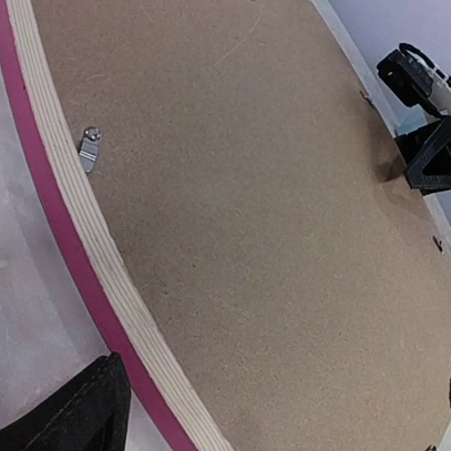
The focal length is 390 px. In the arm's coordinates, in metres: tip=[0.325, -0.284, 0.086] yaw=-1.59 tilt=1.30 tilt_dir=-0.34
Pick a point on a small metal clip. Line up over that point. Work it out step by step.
Small metal clip: pixel (93, 135)
Going straight down, the gripper lands at: (163, 397)
Gap right in the picture ≈ -0.055 m
Gap up in the picture ≈ 0.097 m
Picture right, in the arm's axes = (cos(yaw), sin(yaw)) = (cos(-1.59), sin(-1.59)) = (-0.019, -1.000)
Picture up, in the arm's axes = (-sin(yaw), cos(yaw)) = (1.000, -0.019)
Move = gap right × picture right + gap up × picture up = -0.055 × (-0.019, -1.000) + 0.097 × (1.000, -0.019) = (0.098, 0.053) m
New position = tip + move = (0.325, -0.284) + (0.098, 0.053) = (0.423, -0.231) m
Length of the move = √(0.098² + 0.053²) = 0.111 m
Lined up before moving (within 0.02 m)? 0.111 ≥ 0.02, so no
